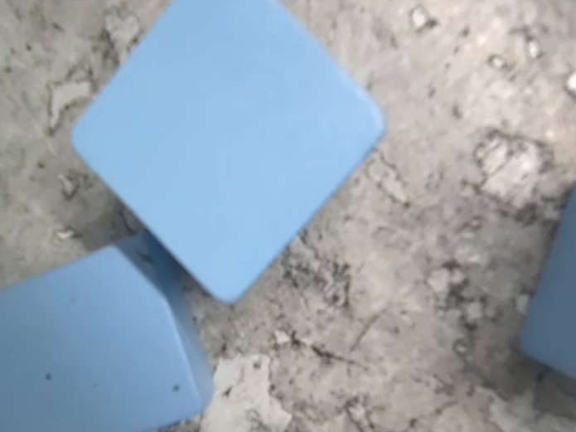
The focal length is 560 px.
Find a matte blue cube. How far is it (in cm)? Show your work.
Position in the image: (231, 125)
Opposite edges: (140, 42), (312, 215)
Size in the image = sqrt((312 - 140)**2 + (215 - 42)**2) = 244 px
Actual size ~ 2.8 cm
Distance from the camera = focal length * actual size / size in the image = 560 * 2.8 / 244 = 6.4 cm
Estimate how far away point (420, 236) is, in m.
0.092
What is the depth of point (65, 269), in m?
0.083
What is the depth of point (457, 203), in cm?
9.1
